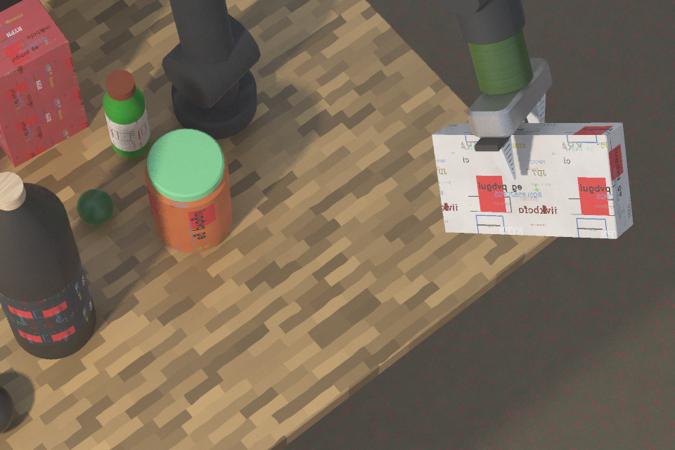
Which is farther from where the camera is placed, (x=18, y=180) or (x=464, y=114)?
(x=464, y=114)

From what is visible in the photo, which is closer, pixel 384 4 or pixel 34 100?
pixel 34 100

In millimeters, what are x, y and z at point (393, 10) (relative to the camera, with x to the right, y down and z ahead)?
(96, -368, 2741)

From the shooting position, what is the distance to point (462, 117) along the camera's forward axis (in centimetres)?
178.6

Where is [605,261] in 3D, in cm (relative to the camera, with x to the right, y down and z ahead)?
(42.9, 5.9, 255.0)

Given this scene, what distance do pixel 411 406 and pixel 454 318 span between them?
16.2 centimetres

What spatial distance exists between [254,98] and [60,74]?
22.2cm

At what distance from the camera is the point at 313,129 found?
177.5cm

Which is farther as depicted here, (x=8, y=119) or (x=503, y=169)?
(x=8, y=119)

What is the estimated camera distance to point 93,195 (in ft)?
5.541

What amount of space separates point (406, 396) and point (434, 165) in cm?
76.0

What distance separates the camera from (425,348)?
2479mm

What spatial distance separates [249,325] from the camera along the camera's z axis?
1.673m

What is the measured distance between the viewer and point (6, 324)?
5.468 ft

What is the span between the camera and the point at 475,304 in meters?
2.513

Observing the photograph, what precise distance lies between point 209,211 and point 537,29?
49.11 inches

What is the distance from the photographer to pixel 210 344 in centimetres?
166.3
